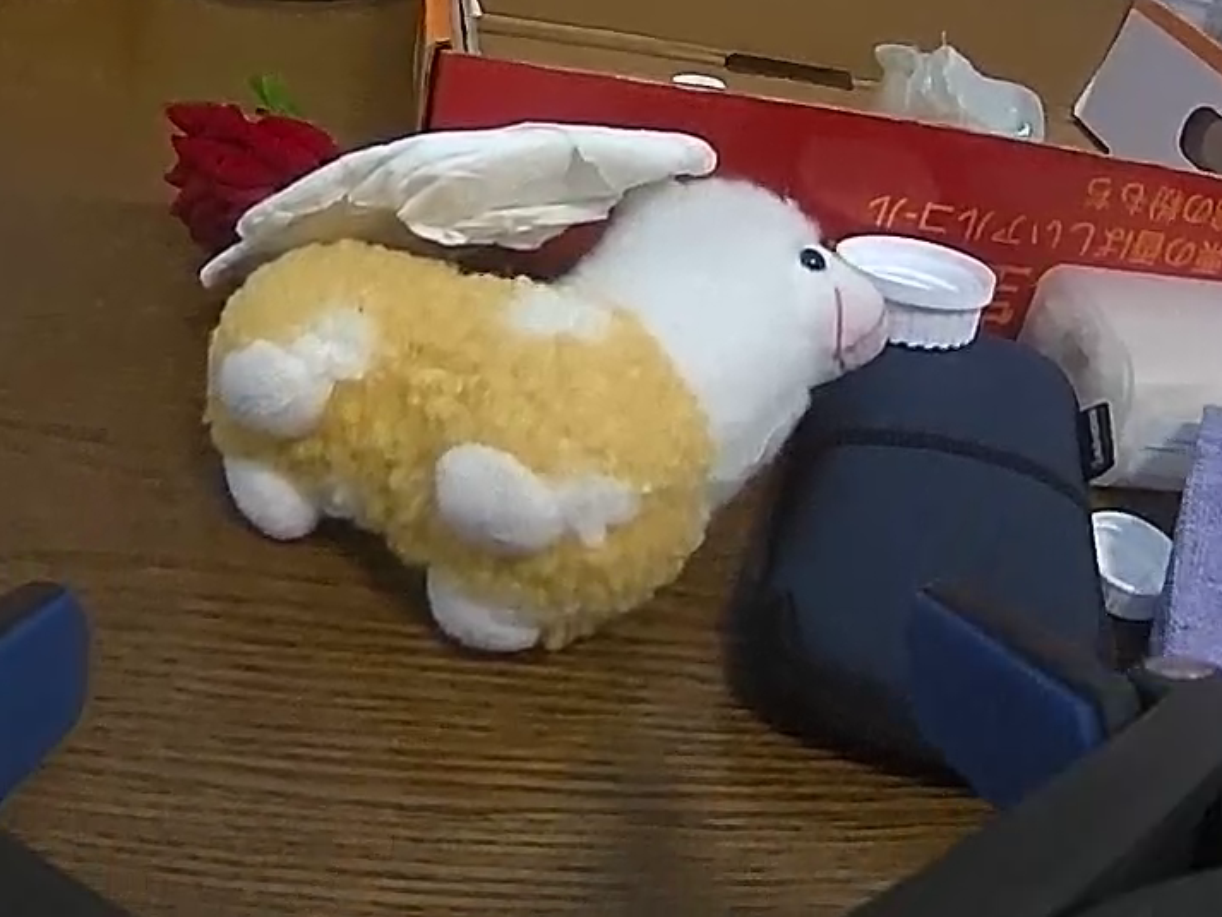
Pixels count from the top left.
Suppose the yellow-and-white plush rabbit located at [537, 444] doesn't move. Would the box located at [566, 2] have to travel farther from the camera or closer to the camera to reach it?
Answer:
closer
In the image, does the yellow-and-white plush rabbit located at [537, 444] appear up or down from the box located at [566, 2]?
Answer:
down
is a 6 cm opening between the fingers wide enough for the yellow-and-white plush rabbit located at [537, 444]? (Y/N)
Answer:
N.
